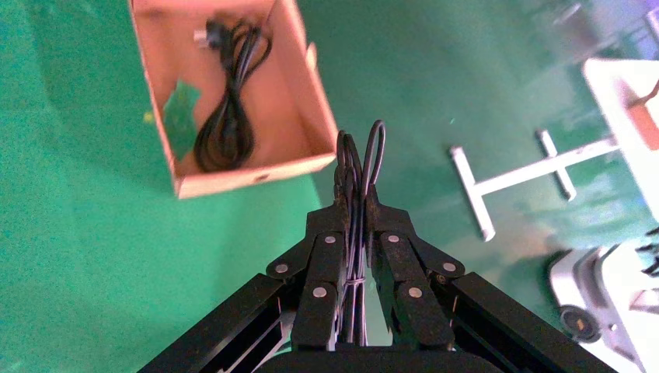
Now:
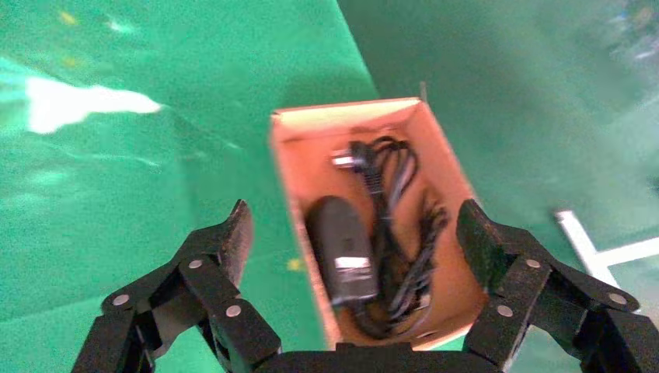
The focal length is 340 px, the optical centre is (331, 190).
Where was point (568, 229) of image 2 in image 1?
[458, 164]
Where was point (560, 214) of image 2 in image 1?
[454, 151]
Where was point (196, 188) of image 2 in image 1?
[46, 39]
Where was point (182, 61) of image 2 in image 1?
out of view
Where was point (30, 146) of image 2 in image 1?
out of view
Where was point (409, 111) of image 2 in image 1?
[269, 0]
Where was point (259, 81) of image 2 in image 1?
out of view
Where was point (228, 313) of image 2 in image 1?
on the gripper
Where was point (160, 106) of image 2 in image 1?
out of view
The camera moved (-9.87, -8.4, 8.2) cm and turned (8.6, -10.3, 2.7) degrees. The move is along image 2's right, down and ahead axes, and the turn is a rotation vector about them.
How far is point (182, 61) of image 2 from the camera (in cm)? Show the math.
Same point in image 1: out of view, so can't triangulate
Depth ≈ 38.8 cm
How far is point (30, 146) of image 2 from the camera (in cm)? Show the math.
Same point in image 1: out of view, so can't triangulate
Depth ≈ 29.6 cm
